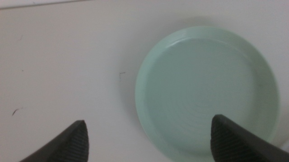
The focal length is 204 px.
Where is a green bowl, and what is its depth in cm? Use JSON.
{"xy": [205, 90], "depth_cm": 29.5}
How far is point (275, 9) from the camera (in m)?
0.33
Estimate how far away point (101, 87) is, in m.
0.29
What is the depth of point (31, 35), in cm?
30.3
